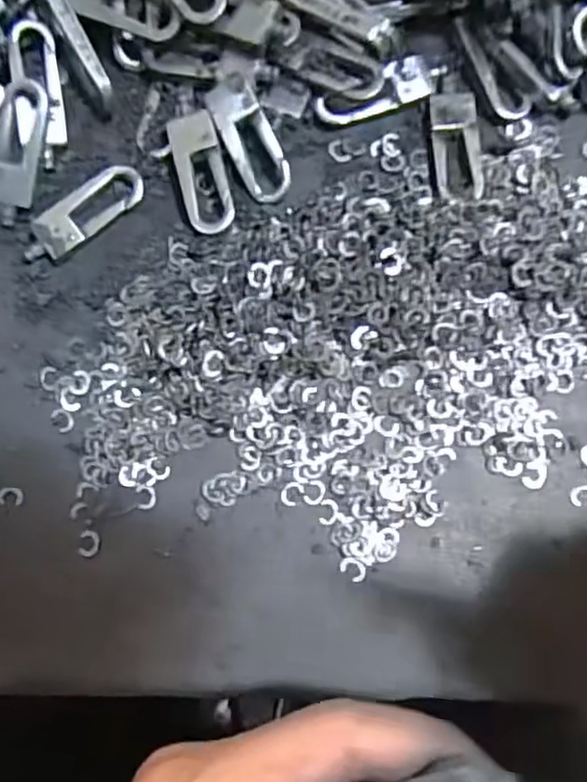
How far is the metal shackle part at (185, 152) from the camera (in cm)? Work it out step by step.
Opposite edges: (188, 114), (217, 234)
True size ≈ 4.0 cm
Apparent size = √((217 − 188)² + (234 − 114)²) = 123 px
Focal length ≈ 650 px
Distance from the camera = focal length × true size ÷ apparent size = 650 × 4.0 ÷ 123 = 21.1 cm
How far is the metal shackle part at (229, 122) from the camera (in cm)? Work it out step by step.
Opposite edges: (221, 81), (277, 202)
True size ≈ 4.3 cm
Apparent size = √((277 − 221)² + (202 − 81)²) = 133 px
Distance from the camera = focal length × true size ÷ apparent size = 650 × 4.3 ÷ 133 = 21.0 cm
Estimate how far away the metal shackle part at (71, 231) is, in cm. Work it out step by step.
Opposite edges: (24, 255), (139, 174)
True size ≈ 4.6 cm
Apparent size = √((139 − 24)² + (255 − 174)²) = 141 px
Distance from the camera = focal length × true size ÷ apparent size = 650 × 4.6 ÷ 141 = 21.2 cm
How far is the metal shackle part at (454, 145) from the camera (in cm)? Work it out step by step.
Opposite edges: (449, 91), (461, 197)
True size ≈ 3.5 cm
Apparent size = √((461 − 449)² + (197 − 91)²) = 107 px
Distance from the camera = focal length × true size ÷ apparent size = 650 × 3.5 ÷ 107 = 21.3 cm
